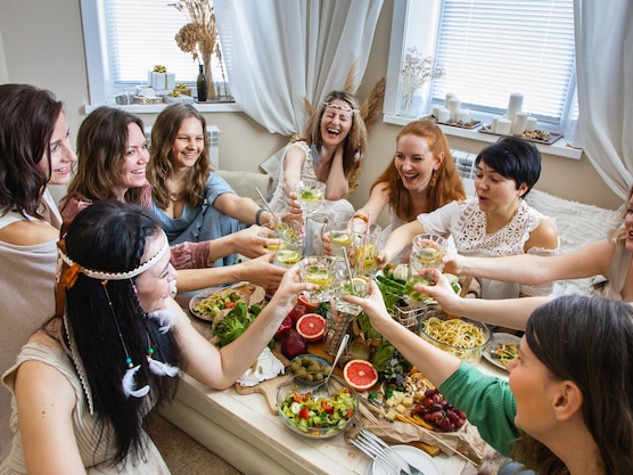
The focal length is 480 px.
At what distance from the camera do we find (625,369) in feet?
2.85

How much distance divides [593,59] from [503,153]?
140cm

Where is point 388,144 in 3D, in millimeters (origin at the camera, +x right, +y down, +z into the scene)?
(615, -796, 4102)

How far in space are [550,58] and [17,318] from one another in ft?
11.9

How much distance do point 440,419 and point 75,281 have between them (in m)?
1.05

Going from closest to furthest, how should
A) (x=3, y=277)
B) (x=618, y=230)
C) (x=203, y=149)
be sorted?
1. (x=3, y=277)
2. (x=618, y=230)
3. (x=203, y=149)

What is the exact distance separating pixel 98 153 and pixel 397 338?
151 centimetres

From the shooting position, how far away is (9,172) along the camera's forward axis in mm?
1476

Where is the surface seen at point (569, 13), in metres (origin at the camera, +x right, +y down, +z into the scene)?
(1.72, -1.53, 3.30)

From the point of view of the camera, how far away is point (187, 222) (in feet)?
8.62

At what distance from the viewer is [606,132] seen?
300cm

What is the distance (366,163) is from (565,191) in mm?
1630

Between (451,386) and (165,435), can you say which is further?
(165,435)

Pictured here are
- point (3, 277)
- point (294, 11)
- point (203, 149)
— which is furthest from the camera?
point (294, 11)

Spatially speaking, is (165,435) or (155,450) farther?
(165,435)

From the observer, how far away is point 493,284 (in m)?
2.18

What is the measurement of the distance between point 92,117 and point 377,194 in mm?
1527

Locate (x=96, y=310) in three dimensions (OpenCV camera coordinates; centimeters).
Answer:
(-54, 18, 116)

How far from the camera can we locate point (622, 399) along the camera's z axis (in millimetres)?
865

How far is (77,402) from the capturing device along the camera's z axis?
1177 mm

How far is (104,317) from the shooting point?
1.18m

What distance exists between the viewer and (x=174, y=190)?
8.46 ft

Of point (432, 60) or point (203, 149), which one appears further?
point (432, 60)
